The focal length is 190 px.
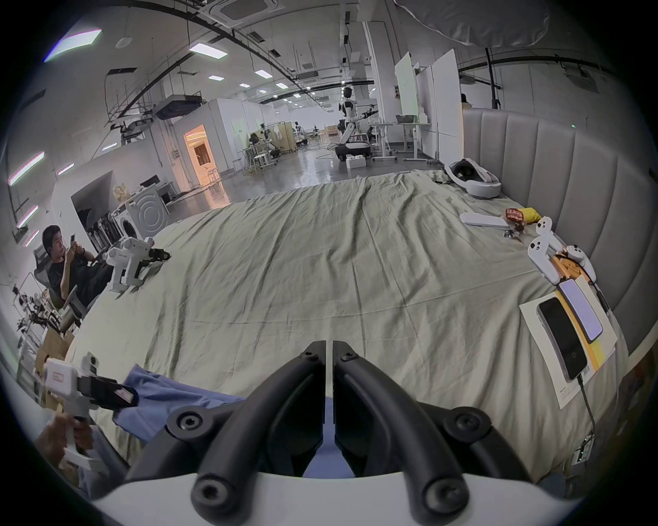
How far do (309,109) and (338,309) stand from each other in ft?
24.21

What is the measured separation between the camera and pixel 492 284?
0.932ft

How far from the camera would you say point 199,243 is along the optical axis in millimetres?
639

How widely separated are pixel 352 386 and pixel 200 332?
14.60 inches

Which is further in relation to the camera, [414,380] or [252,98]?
[252,98]

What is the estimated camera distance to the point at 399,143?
13.752ft

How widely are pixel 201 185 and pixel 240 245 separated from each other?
23.462 ft

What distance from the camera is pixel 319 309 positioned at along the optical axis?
12.85 inches

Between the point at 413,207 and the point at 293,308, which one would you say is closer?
the point at 293,308

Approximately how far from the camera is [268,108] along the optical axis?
5.42 m

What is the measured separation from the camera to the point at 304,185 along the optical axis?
9.537ft

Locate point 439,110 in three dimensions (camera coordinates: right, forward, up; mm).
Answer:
(1672, 2022, 2310)

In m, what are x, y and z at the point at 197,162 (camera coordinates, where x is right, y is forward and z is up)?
(-4.770, 5.405, 3.649)

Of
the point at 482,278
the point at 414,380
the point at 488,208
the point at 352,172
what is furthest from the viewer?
the point at 352,172

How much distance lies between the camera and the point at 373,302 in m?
0.32

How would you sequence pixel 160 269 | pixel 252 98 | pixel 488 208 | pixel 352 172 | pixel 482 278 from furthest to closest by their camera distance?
pixel 252 98 > pixel 352 172 > pixel 160 269 > pixel 488 208 > pixel 482 278

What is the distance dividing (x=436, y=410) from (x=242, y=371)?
28.5cm

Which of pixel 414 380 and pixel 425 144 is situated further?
pixel 425 144

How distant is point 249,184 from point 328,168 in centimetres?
175.1

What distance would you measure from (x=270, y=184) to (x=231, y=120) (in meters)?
4.33

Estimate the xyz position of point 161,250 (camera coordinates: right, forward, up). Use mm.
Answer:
(-687, 605, 55)

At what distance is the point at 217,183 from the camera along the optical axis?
5.17 meters

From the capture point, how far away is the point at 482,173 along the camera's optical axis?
530mm
